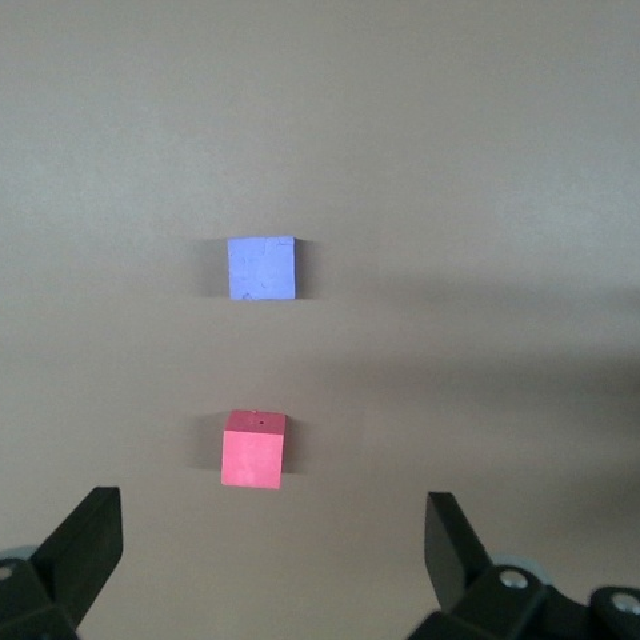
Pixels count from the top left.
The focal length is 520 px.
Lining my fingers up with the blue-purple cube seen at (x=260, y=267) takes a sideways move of 34 mm left.
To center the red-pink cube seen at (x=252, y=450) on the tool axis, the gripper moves 45 mm left and 93 mm down.
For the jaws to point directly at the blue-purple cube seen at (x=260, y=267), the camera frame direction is up.
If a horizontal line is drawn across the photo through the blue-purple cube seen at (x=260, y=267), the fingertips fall below it.
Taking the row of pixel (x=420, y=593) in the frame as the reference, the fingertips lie above it.
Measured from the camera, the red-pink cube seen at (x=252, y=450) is 519 mm away.
